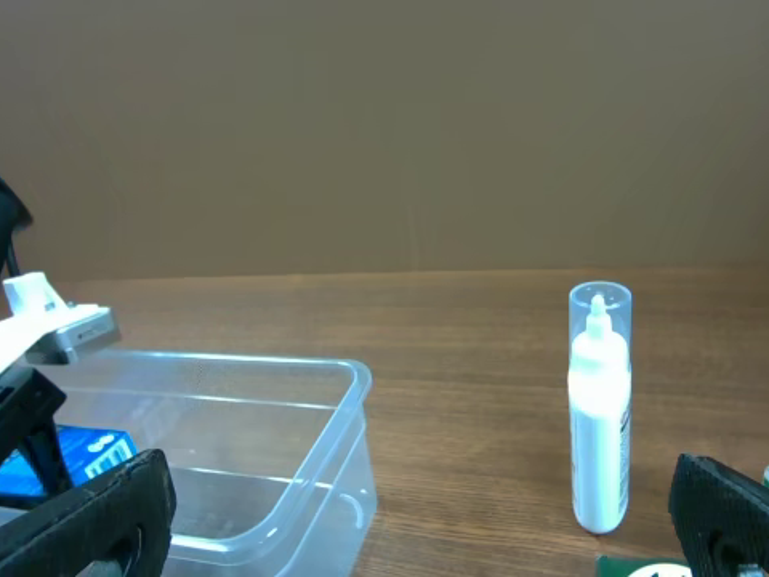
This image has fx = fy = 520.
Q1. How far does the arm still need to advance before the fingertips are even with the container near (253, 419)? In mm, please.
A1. ~205 millimeters.

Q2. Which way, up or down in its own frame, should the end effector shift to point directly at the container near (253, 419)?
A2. Down.

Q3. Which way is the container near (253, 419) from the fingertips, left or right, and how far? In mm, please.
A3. Left by 123 millimeters.

